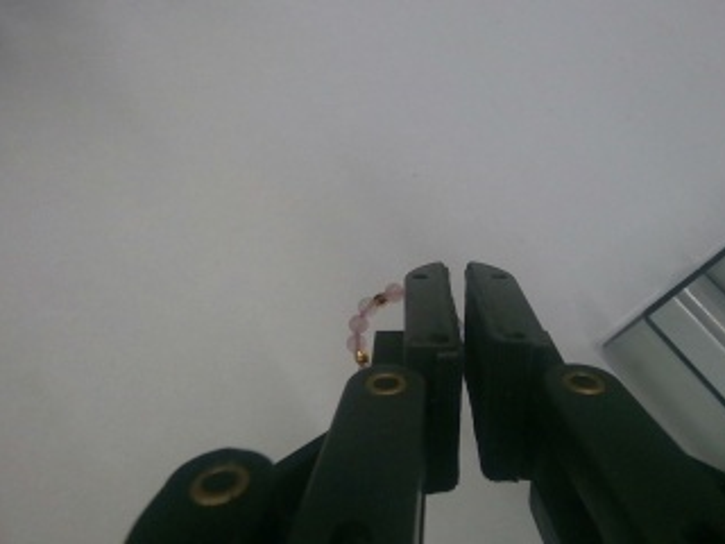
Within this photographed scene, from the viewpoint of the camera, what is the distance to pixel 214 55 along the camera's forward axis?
9.89 inches

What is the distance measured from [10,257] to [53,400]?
63 mm

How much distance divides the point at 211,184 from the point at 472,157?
116mm

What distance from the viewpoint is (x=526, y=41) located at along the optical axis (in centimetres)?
25.6

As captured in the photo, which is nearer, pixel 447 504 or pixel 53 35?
pixel 447 504

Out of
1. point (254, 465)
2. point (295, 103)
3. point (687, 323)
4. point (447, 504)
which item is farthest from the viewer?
point (295, 103)

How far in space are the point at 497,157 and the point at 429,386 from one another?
171 mm

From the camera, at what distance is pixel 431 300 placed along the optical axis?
9.0cm

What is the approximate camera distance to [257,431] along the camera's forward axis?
17.2cm

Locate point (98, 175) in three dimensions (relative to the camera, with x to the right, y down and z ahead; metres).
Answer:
(-0.112, -0.041, 0.219)

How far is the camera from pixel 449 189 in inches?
8.47

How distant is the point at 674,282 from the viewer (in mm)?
194

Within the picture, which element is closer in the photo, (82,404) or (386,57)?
(82,404)

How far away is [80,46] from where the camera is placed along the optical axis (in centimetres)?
25.3

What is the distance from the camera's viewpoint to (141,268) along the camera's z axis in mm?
199

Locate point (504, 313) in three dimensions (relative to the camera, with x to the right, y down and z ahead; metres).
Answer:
(0.024, 0.007, 0.081)

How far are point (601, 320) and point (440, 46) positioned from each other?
0.531 feet
